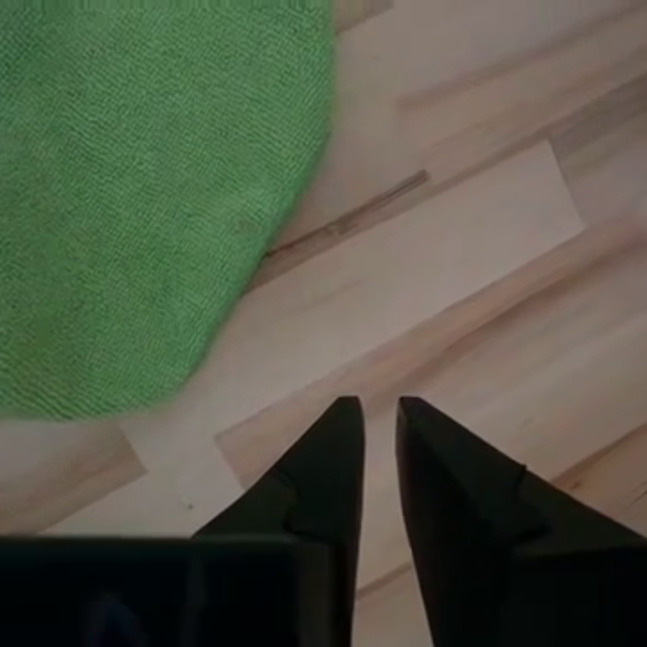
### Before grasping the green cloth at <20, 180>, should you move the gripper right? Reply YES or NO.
NO

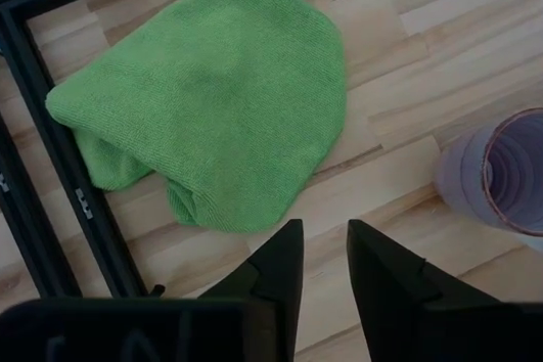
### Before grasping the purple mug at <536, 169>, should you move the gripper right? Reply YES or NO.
YES

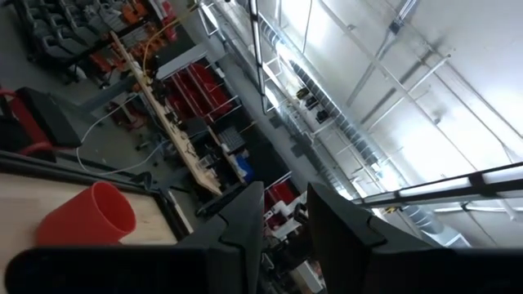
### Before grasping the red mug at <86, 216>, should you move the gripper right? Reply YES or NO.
NO

